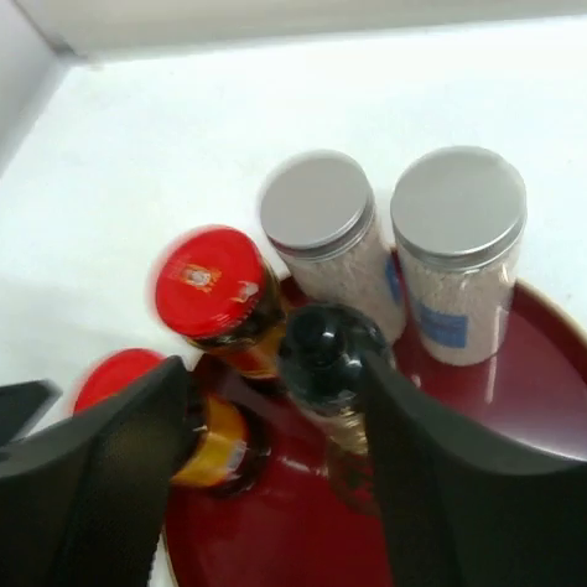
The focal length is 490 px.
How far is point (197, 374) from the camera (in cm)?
37.8
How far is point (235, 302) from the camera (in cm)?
25.2
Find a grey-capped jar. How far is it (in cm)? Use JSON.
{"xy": [320, 223], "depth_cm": 23.9}
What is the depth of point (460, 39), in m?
0.47
